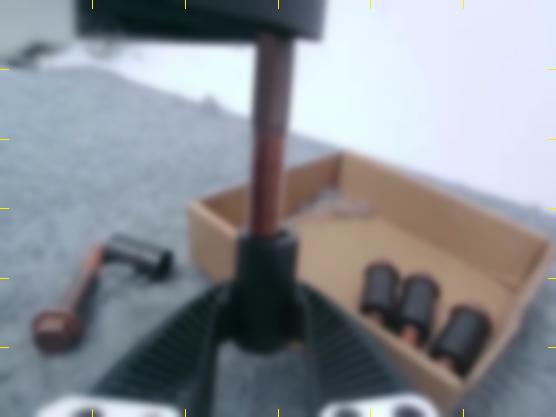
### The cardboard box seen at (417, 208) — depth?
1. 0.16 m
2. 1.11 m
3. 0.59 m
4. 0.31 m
4.

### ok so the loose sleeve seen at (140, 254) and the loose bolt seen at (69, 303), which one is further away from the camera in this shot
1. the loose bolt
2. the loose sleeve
2.

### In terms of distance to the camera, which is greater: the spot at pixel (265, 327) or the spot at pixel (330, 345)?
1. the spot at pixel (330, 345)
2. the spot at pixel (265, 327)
2.

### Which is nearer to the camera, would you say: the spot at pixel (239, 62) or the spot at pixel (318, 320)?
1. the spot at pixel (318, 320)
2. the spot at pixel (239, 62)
1.

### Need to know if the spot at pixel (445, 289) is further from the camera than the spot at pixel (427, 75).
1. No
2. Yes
1.

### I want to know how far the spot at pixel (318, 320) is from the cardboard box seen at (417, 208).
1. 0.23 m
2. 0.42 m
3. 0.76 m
1.

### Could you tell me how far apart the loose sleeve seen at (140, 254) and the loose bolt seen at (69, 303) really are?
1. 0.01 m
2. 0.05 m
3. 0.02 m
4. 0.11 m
2.

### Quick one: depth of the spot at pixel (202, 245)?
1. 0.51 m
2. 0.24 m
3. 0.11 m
2.

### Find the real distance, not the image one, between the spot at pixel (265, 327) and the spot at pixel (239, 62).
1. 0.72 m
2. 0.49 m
2.

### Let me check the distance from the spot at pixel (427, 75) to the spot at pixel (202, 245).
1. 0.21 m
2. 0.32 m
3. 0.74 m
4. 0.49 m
2.

